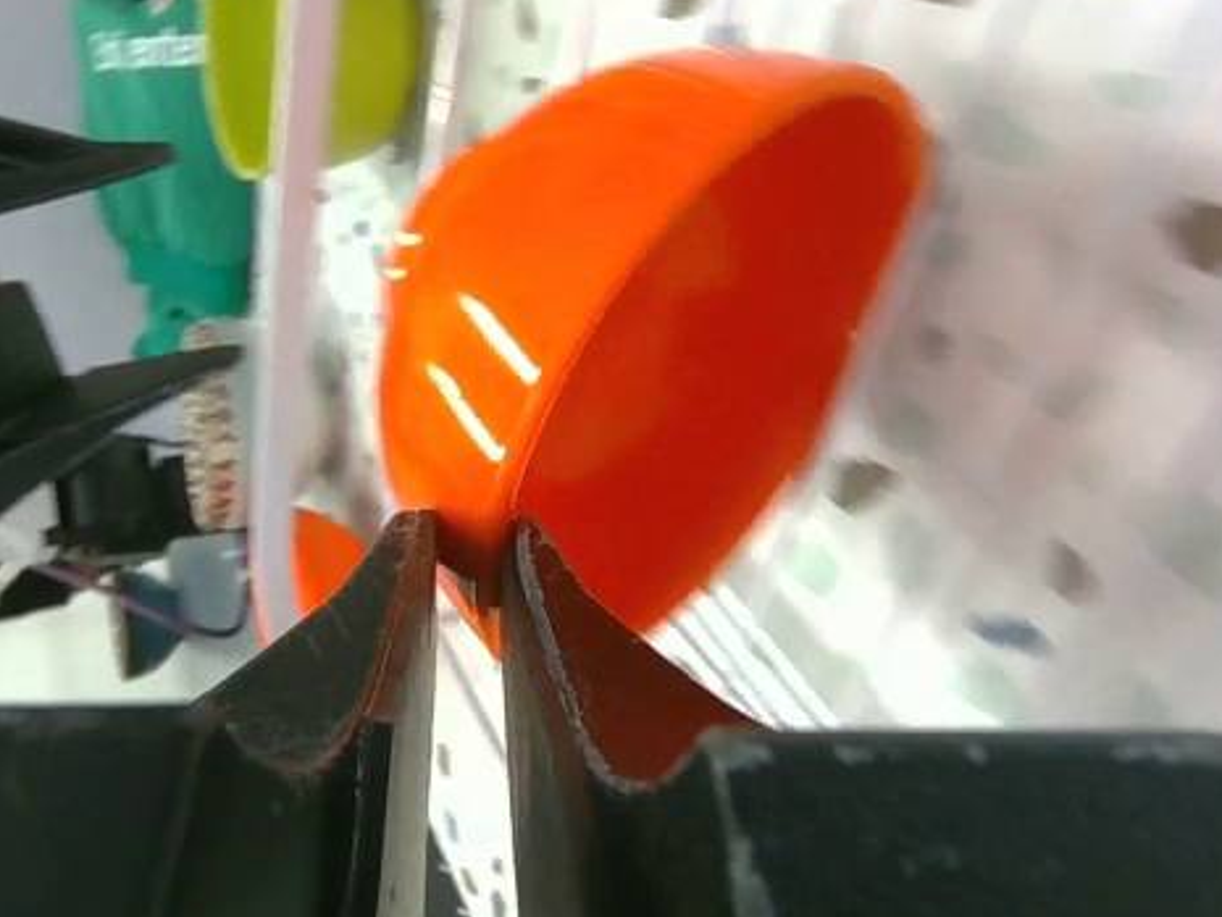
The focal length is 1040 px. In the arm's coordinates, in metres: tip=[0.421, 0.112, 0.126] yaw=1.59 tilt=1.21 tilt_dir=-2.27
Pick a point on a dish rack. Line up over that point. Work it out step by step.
Dish rack: at (1039, 526)
Where the gripper would land: (1006, 446)
Offset right in the image ~ 0.009 m
Offset up in the image ~ -0.014 m
Image right, in the arm's axes = (cos(yaw), sin(yaw)) = (cos(1.59), sin(1.59)) = (-0.019, 1.000)
Image up, in the arm's axes = (-sin(yaw), cos(yaw)) = (-1.000, -0.019)
Move = offset right * image right + offset up * image up = 0.009 * (-0.019, 1.000) + (-0.014) * (-1.000, -0.019) = (0.014, 0.009) m
Target = tip + move = (0.421, 0.112) + (0.014, 0.009) = (0.435, 0.121) m
Length of the move = sqrt(0.014**2 + 0.009**2) = 0.017 m
Already lined up (within 0.02 m)? 0.017 < 0.02, so yes
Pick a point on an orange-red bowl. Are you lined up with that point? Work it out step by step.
Orange-red bowl: at (695, 298)
Where the gripper would land: (1006, 446)
Offset right in the image ~ -0.037 m
Offset up in the image ~ 0.027 m
Image right, in the arm's axes = (cos(yaw), sin(yaw)) = (cos(1.59), sin(1.59)) = (-0.019, 1.000)
Image up, in the arm's axes = (-sin(yaw), cos(yaw)) = (-1.000, -0.019)
Move = offset right * image right + offset up * image up = -0.037 * (-0.019, 1.000) + 0.027 * (-1.000, -0.019) = (-0.026, -0.038) m
Target = tip + move = (0.421, 0.112) + (-0.026, -0.038) = (0.395, 0.074) m
Length of the move = sqrt((-0.026)**2 + (-0.038)**2) = 0.046 m
Lined up (within 0.02 m)? 0.046 >= 0.02, so no
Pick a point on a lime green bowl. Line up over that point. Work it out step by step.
Lime green bowl: at (379, 43)
Where the gripper would land: (1006, 446)
Offset right in the image ~ -0.268 m
Offset up in the image ~ 0.103 m
Image right, in the arm's axes = (cos(yaw), sin(yaw)) = (cos(1.59), sin(1.59)) = (-0.019, 1.000)
Image up, in the arm's axes = (-sin(yaw), cos(yaw)) = (-1.000, -0.019)
Move = offset right * image right + offset up * image up = -0.268 * (-0.019, 1.000) + 0.103 * (-1.000, -0.019) = (-0.098, -0.270) m
Target = tip + move = (0.421, 0.112) + (-0.098, -0.270) = (0.323, -0.158) m
Length of the move = sqrt((-0.098)**2 + (-0.270)**2) = 0.287 m
Already lined up (within 0.02 m)? 0.287 >= 0.02, so no
